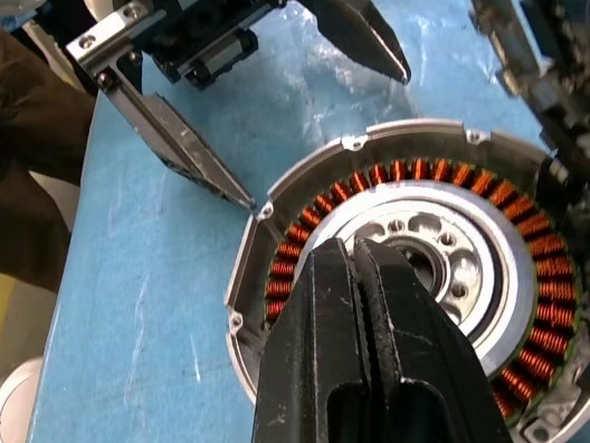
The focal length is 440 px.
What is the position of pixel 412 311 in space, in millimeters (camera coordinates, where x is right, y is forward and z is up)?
(18, 67, -14)

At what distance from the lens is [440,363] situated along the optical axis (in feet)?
0.20

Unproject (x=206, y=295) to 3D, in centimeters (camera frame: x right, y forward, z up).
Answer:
(-3.2, 16.4, -2.8)

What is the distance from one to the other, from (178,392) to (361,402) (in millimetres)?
107

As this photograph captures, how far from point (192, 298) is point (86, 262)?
0.201 feet

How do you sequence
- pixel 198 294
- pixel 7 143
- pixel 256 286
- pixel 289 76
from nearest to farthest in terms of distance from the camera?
pixel 256 286, pixel 198 294, pixel 289 76, pixel 7 143

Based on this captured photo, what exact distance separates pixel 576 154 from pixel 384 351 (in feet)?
0.23

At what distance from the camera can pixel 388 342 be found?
0.206 feet

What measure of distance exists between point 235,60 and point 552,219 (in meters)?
0.15

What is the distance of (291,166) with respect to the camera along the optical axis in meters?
0.18

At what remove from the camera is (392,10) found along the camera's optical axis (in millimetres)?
221

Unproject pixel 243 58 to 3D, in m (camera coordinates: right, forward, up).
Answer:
(-0.024, 0.202, 0.074)

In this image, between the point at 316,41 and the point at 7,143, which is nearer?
the point at 316,41

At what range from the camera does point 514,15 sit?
3.62 inches

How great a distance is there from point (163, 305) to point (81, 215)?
0.08 metres

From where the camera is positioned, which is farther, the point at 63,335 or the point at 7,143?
the point at 7,143

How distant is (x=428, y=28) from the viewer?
20.4 cm

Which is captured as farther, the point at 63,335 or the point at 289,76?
the point at 289,76

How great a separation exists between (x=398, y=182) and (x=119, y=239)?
0.411 ft

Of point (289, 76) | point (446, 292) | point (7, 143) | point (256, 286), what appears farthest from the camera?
point (7, 143)

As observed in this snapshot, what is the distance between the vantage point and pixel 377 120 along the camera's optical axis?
0.18 m

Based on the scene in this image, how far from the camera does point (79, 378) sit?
0.538 feet

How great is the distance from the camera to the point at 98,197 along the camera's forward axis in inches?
8.41
